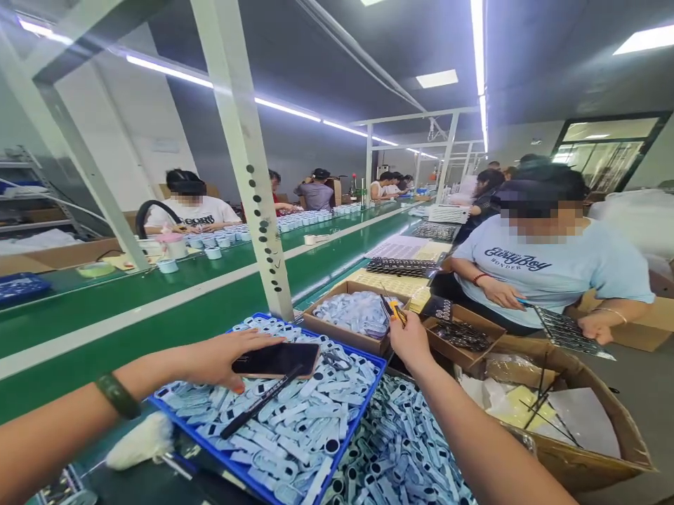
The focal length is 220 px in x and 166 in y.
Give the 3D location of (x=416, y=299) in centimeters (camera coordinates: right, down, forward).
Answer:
(21.8, 17.0, 59.0)

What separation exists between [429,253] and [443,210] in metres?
0.852

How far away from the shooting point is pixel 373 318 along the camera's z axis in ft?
1.556

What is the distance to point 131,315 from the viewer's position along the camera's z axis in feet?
2.121

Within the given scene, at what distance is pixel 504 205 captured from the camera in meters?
0.668

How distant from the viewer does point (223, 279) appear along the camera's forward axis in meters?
0.728

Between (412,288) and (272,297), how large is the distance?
0.389 m

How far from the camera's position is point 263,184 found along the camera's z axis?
0.376 m

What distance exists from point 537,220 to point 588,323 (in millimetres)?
369

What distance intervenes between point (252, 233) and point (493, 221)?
76.2 cm

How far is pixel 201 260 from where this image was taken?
1443 mm

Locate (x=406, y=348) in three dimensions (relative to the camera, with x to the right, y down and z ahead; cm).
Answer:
(11.3, 20.5, 34.9)

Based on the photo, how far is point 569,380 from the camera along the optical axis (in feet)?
2.029

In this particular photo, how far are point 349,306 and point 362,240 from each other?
7.801 feet

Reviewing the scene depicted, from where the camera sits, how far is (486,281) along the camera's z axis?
0.721 metres

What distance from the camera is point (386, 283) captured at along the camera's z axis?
26.58 inches

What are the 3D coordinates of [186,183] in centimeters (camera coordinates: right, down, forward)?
(-85.5, -52.4, 132.8)

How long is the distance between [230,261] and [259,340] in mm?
880
